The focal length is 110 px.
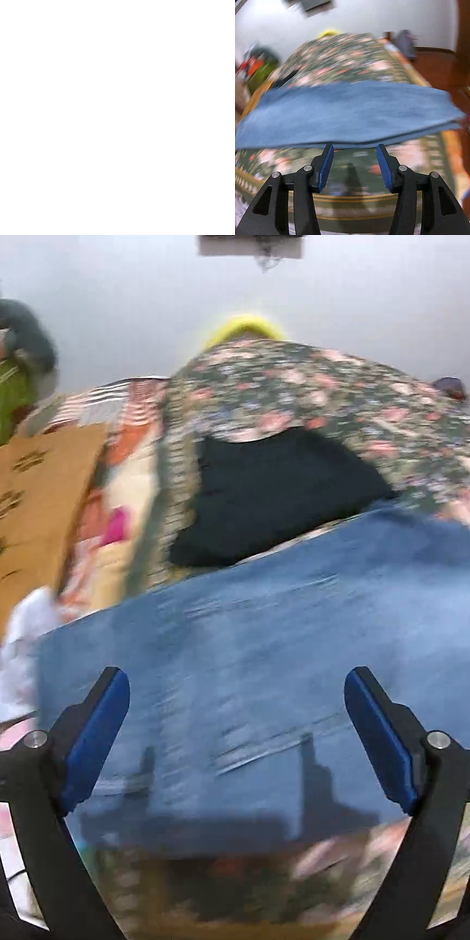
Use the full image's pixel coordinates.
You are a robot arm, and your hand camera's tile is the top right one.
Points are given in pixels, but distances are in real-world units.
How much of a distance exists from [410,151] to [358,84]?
0.187 meters

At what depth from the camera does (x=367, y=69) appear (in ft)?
1.124

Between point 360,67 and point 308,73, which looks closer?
point 360,67

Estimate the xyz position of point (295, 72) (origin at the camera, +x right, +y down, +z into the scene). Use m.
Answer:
(-0.313, -0.250, 0.523)

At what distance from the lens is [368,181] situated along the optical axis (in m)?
0.145

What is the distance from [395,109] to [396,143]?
0.240 ft

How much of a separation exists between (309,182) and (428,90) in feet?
1.047

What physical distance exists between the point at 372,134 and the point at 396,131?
0.046 m

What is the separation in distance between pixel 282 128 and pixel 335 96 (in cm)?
14.5

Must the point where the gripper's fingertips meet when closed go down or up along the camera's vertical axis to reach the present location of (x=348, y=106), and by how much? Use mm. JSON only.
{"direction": "up", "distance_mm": 64}

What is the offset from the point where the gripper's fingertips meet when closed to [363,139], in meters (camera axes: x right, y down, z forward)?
(0.015, -0.002, 0.058)

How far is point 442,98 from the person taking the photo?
0.755 feet

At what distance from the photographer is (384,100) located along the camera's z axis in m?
0.236

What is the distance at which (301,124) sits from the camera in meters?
0.220

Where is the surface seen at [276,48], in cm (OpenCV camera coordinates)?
(-120.8, -109.6, 119.7)

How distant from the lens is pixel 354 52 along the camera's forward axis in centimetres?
44.7

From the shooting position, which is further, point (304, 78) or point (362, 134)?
point (304, 78)

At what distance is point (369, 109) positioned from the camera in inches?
8.97

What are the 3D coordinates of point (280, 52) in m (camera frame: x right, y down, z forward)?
(-1.144, -1.037, 1.278)

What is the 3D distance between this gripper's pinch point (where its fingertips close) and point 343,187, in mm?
69

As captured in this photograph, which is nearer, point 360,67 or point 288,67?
point 360,67

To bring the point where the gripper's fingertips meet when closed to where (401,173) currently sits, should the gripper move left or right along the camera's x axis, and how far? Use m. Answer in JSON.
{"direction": "right", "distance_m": 0.032}

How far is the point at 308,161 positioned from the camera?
164mm

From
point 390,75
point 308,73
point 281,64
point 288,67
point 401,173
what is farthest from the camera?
point 281,64

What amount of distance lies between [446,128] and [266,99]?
536 mm

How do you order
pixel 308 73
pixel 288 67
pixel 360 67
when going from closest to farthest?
pixel 360 67 < pixel 308 73 < pixel 288 67

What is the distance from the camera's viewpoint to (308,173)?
0.217 feet
